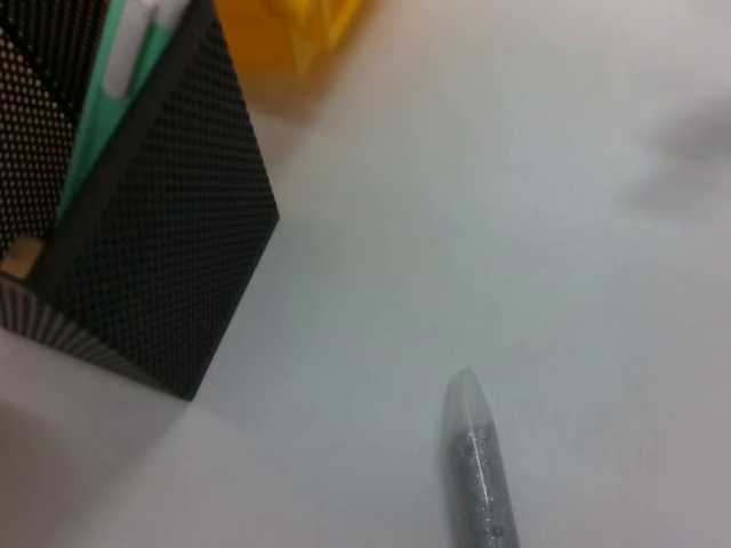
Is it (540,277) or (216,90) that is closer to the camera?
(216,90)

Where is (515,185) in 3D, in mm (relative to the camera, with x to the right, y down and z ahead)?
(56, -32, 246)

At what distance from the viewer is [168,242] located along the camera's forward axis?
0.166 meters

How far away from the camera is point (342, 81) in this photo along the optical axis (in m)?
0.264

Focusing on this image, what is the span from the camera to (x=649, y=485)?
0.687ft

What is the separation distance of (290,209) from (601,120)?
117mm

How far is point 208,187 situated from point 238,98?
2.4cm

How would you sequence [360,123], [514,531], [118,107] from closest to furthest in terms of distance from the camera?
[118,107] → [514,531] → [360,123]

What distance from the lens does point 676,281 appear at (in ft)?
0.761

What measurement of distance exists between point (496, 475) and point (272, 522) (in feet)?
0.221

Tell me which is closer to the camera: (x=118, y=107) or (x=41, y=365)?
(x=118, y=107)

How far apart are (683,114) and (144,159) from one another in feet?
0.655

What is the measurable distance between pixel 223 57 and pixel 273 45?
0.064 m

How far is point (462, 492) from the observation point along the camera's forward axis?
20.4 cm

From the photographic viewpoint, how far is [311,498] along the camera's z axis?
0.690 ft

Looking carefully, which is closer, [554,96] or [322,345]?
[322,345]

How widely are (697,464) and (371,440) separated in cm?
9.8

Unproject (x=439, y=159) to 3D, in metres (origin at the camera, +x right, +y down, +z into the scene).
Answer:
(0.029, -0.042, 0.251)

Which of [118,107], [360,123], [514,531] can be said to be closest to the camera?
[118,107]

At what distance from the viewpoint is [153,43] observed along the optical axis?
0.147 meters

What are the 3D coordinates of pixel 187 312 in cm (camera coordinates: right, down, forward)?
(-4.7, 1.0, 19.3)

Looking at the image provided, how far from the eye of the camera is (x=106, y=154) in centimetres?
13.2

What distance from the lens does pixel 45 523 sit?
0.688ft
